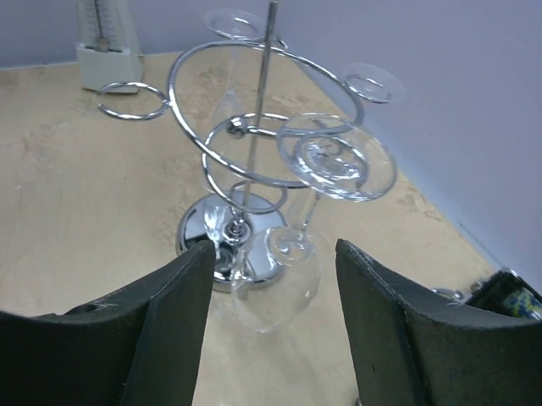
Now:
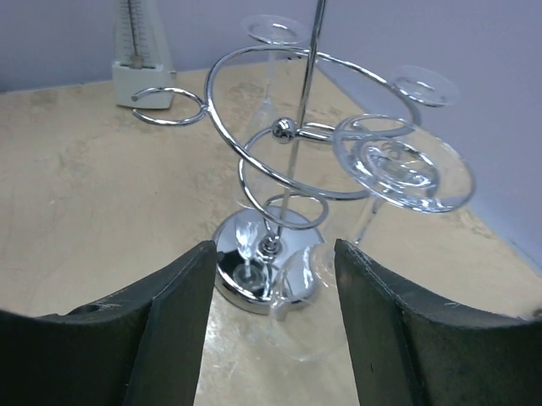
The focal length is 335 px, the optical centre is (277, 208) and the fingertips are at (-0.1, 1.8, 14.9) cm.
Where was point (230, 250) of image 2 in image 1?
[199, 234]
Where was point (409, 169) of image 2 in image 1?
[344, 163]
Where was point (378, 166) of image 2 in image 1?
[317, 162]
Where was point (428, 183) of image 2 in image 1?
[358, 175]
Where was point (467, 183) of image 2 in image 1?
[389, 175]
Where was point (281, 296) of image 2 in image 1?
[243, 275]
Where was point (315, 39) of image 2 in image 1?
[269, 36]
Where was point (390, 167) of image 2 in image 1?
[328, 162]
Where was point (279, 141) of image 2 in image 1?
[233, 137]
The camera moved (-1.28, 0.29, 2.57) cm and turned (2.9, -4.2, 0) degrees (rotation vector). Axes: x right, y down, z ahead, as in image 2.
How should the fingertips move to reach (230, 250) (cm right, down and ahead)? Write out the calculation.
Same point in image 1: (199, 234)
Lens distortion: small
With the camera's turn undone = (199, 234) rotated by (-2.9, 4.2, 0) degrees = (224, 251)
Disparity in x = 224 - 230 = -6 px, too small to triangulate
Depth ≈ 39.4 cm
Right of the camera = (x - centre x) * depth / focal length = (230 - 277) * 39.4 / 335 = -5.5 cm
Down from the camera = (y - centre y) * depth / focal length = (250 - 208) * 39.4 / 335 = 4.9 cm
From the fingertips = (right, down, depth) - fingertips = (-5.5, 4.9, 39.4) - (-0.1, 1.8, 14.9) = (-5.4, 3.1, 24.5) cm
Between the fingers? no
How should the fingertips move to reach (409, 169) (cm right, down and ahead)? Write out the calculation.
Same point in image 1: (344, 163)
Lens distortion: small
With the camera's turn undone = (344, 163) rotated by (-2.9, 4.2, 0) degrees = (370, 180)
Disparity in x = 370 - 409 = -39 px
Pixels from centre = 370 - 277 = 93 px
Depth = (focal length * move right - pixels from centre * move ahead) / disparity = (335 * (-1.28) - 93 * 2.57) / (-39) = (-428.8 - 239.01) / (-39) = -667.81 / (-39) = 17.1 cm
Right of the camera = (x - centre x) * depth / focal length = (409 - 277) * 17.1 / 335 = 6.7 cm
Down from the camera = (y - centre y) * depth / focal length = (169 - 208) * 17.1 / 335 = -2.0 cm
From the fingertips = (right, down, depth) - fingertips = (6.7, -2.0, 17.1) - (-0.1, 1.8, 14.9) = (6.8, -3.8, 2.2) cm
Between the fingers? no
